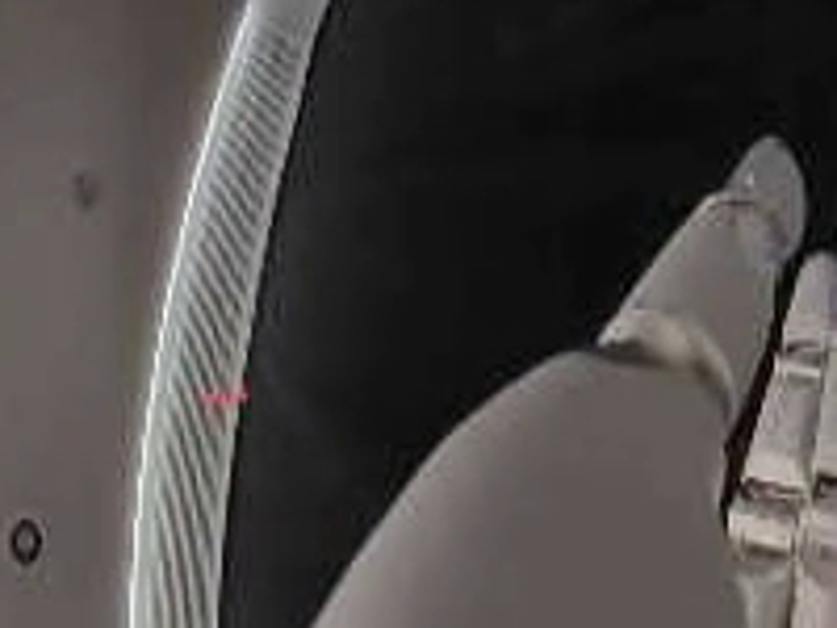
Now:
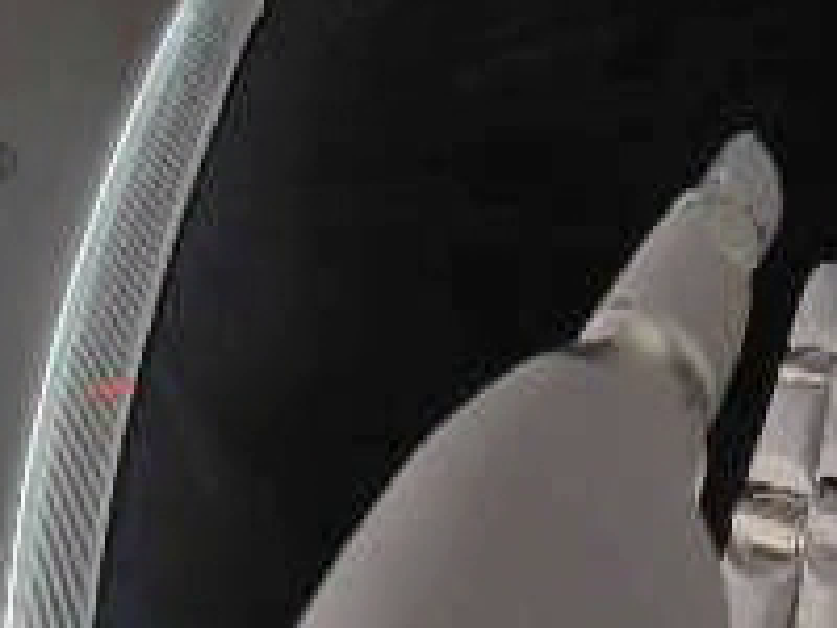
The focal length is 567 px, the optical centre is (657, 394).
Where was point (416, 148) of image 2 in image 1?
[508, 105]
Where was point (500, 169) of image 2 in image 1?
[600, 112]
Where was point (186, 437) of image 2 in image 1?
[299, 427]
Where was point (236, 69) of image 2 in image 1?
[310, 60]
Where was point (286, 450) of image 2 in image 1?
[404, 425]
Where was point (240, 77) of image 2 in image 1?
[315, 68]
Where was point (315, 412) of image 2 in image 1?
[432, 384]
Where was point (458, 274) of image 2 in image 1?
[569, 224]
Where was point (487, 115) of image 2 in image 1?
[580, 59]
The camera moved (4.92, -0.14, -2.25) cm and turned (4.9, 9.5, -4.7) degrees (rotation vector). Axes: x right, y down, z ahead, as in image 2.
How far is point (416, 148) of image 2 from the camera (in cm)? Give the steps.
Match in image 1: (508, 105)
Lens distortion: too large to triangulate
Estimated depth: about 88.7 cm
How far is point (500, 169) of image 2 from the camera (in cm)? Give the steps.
Match in image 1: (600, 112)
Lens distortion: too large to triangulate
Estimated depth: about 81.8 cm
